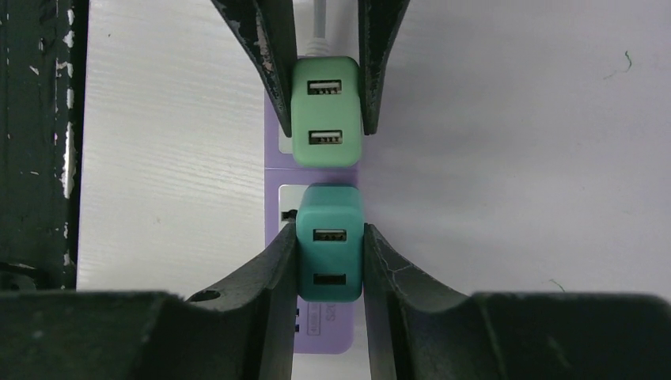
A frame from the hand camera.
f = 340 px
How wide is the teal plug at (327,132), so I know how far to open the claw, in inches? about 1.0 inches
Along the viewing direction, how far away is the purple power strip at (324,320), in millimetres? about 186 millimetres
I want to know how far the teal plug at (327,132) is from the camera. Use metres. about 0.126 metres
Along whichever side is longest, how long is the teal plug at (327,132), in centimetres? about 3.9 centimetres
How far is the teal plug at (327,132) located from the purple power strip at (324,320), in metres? about 0.110 metres
